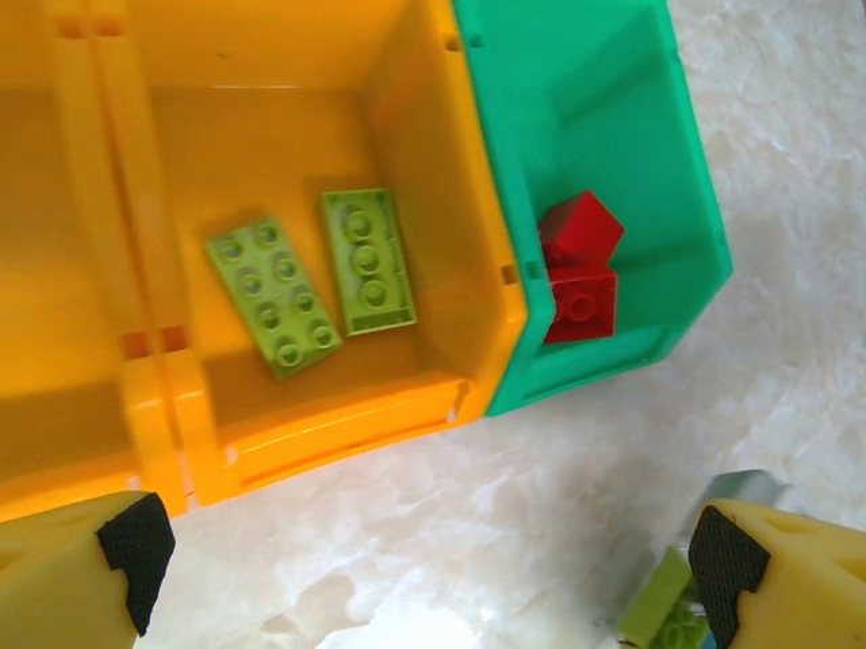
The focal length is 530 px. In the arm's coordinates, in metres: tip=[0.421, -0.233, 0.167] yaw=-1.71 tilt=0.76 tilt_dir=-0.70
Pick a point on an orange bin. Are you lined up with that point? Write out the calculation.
Orange bin: pixel (406, 80)
Going straight down, the gripper lands at: (285, 468)
Gap right in the image ≈ 0.037 m
Gap up in the image ≈ 0.155 m
Image right, in the arm's axes = (cos(yaw), sin(yaw)) = (cos(-1.71), sin(-1.71)) = (-0.139, -0.990)
Image up, in the arm's axes = (-sin(yaw), cos(yaw)) = (0.990, -0.139)
Move = gap right × image right + gap up × image up = 0.037 × (-0.139, -0.990) + 0.155 × (0.990, -0.139) = (0.148, -0.058) m
Goal = tip + move = (0.421, -0.233) + (0.148, -0.058) = (0.569, -0.291) m
Length of the move = √(0.148² + (-0.058)²) = 0.159 m
Lined up (within 0.02 m)? 0.159 ≥ 0.02, so no
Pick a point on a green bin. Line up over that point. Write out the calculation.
Green bin: pixel (594, 108)
Going straight down, the gripper lands at: (285, 468)
Gap right in the image ≈ 0.157 m
Gap up in the image ≈ 0.187 m
Image right, in the arm's axes = (cos(yaw), sin(yaw)) = (cos(-1.71), sin(-1.71)) = (-0.139, -0.990)
Image up, in the arm's axes = (-sin(yaw), cos(yaw)) = (0.990, -0.139)
Move = gap right × image right + gap up × image up = 0.157 × (-0.139, -0.990) + 0.187 × (0.990, -0.139) = (0.163, -0.181) m
Goal = tip + move = (0.421, -0.233) + (0.163, -0.181) = (0.584, -0.414) m
Length of the move = √(0.163² + (-0.181)²) = 0.244 m
Lined up before moving (within 0.02 m)? 0.244 ≥ 0.02, so no
